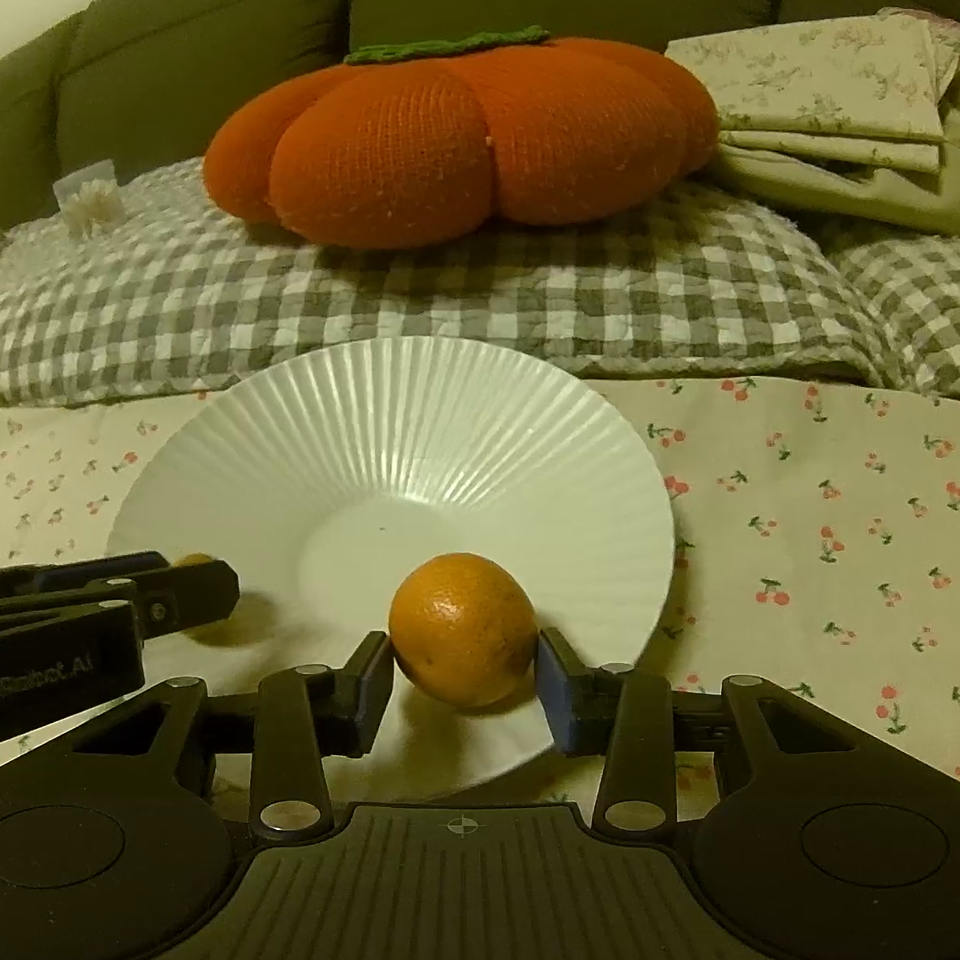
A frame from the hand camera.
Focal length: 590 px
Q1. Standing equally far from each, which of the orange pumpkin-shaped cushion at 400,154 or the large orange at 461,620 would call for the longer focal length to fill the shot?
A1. the large orange

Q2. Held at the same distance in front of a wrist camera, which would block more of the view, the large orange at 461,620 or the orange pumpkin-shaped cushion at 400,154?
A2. the orange pumpkin-shaped cushion

